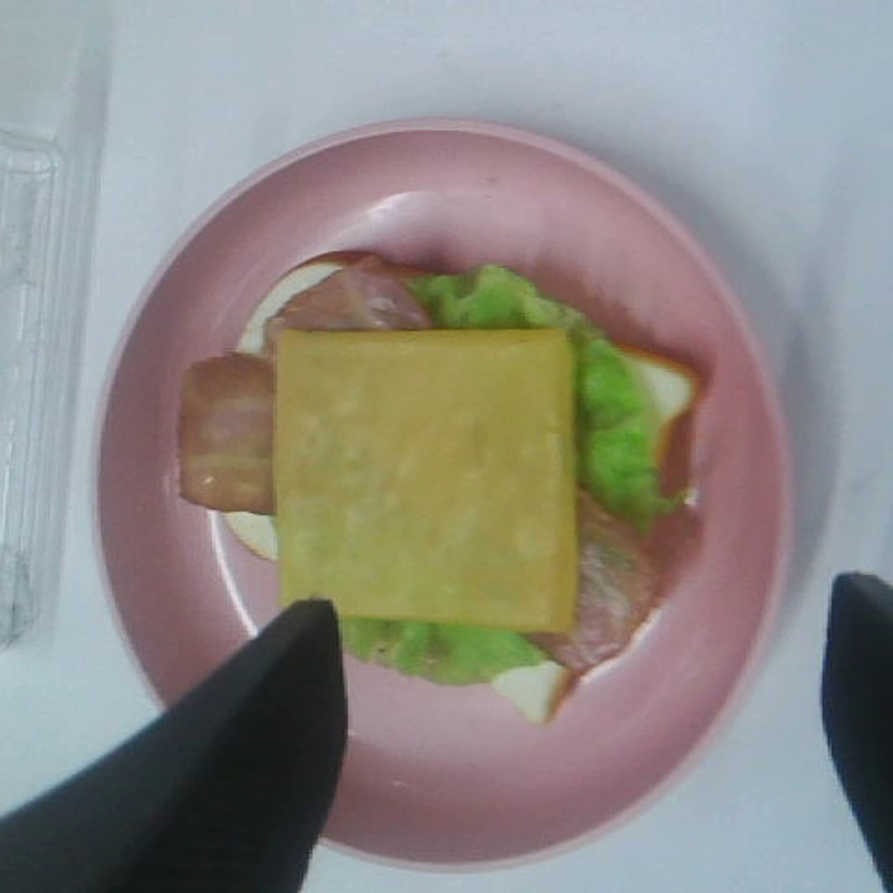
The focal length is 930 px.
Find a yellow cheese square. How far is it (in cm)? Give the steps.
Position in the image: (423, 460)
Edges: (426, 332), (426, 620)
Size in pixels = 620 − 332 = 288 px
Actual size ≈ 7.9 cm
Depth = focal length × actual size / size in pixels = 930 × 7.9 / 288 = 25.5 cm
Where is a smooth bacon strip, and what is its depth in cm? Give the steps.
Position in the image: (227, 391)
Edges: (225, 510), (227, 353)
Size in pixels = √((227 − 225)² + (510 − 353)²) = 157 px
Actual size ≈ 4.6 cm
Depth = focal length × actual size / size in pixels = 930 × 4.6 / 157 = 27.2 cm
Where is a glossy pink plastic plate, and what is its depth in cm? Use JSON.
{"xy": [451, 782], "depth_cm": 28.5}
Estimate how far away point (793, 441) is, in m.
0.263
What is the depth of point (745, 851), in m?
0.277
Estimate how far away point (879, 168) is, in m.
0.251
